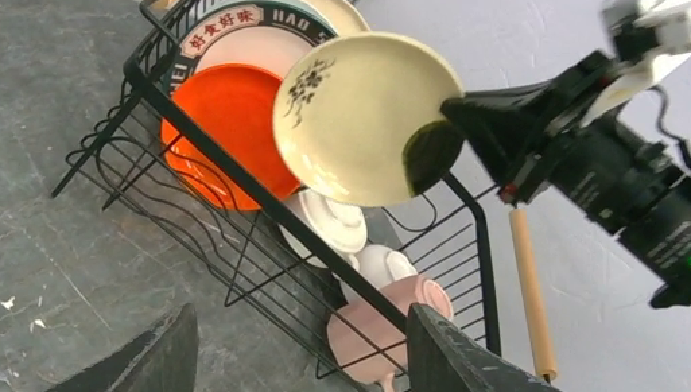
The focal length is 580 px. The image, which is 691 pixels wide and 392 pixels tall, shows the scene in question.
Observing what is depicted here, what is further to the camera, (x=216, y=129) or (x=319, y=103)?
(x=216, y=129)

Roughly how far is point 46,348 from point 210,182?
9.76 inches

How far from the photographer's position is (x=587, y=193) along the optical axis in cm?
36.9

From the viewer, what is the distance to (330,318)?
0.602m

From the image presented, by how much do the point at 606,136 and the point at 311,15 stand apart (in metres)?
0.295

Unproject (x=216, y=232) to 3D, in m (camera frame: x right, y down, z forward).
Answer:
(-0.134, 0.038, 0.591)

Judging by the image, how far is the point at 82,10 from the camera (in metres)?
0.624

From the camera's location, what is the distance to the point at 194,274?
53.5 cm

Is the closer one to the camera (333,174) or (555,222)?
(333,174)

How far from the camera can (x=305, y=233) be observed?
0.431m

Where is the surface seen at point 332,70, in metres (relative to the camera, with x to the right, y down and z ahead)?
(-0.011, -0.095, 0.454)

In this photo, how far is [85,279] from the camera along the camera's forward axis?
44.3 centimetres

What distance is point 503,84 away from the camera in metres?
0.860

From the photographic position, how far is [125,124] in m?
0.574

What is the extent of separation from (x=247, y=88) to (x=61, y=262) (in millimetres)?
231

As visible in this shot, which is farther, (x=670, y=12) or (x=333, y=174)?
(x=333, y=174)

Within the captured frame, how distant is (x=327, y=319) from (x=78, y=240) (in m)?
0.292
